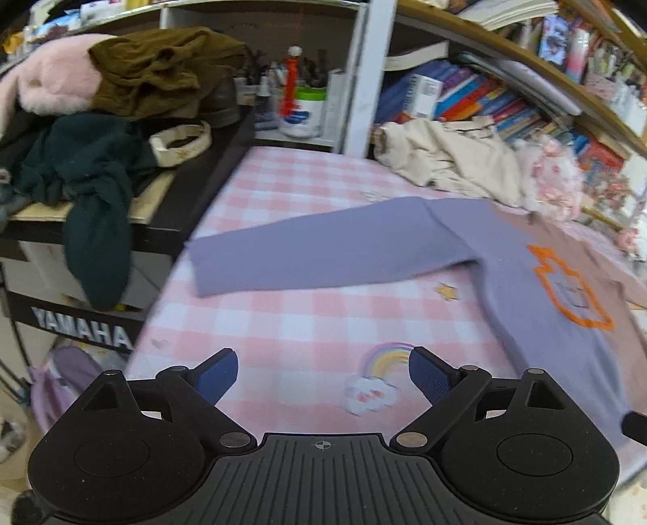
[request] Find the distance between the black Yamaha keyboard located at (81, 327) and the spot at pixel (536, 264). No need to be exact.
[reply] 1008 millimetres.
[request] In terms of distance from the camera, does the black Yamaha keyboard located at (81, 327) exceed the spot at pixel (112, 90)?
[reply] Yes.
[request] Need the closer of the spot at pixel (160, 385) and the spot at pixel (516, 230) to the camera.
[reply] The spot at pixel (160, 385).
[request] Is the spot at pixel (157, 385) less than 200 millimetres from the camera?
[reply] Yes.
[request] Under 800 millimetres from the camera, the spot at pixel (536, 264)?
[reply] Yes.
